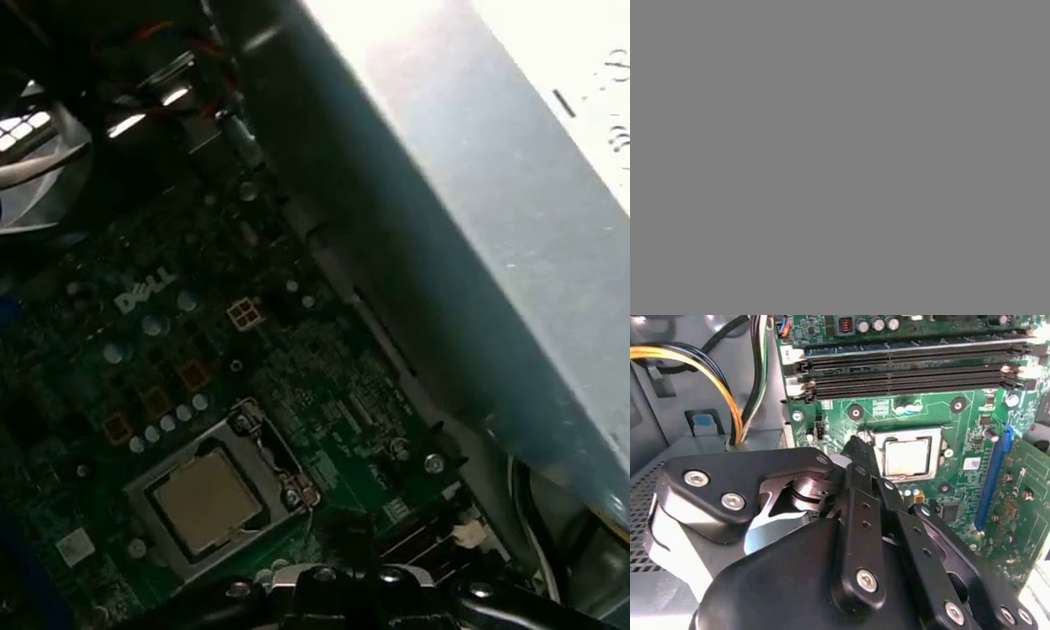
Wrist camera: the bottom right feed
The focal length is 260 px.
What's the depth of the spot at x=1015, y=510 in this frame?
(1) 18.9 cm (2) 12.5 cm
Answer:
(1)
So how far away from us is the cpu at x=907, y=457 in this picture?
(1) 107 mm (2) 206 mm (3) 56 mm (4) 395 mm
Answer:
(2)
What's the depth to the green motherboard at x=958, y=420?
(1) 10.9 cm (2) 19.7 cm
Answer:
(2)
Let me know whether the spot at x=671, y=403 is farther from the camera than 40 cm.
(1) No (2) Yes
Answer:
(1)
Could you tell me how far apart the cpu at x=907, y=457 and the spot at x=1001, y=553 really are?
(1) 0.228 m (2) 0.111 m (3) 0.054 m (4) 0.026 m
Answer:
(2)
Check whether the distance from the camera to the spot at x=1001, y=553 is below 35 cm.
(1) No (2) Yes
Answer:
(2)
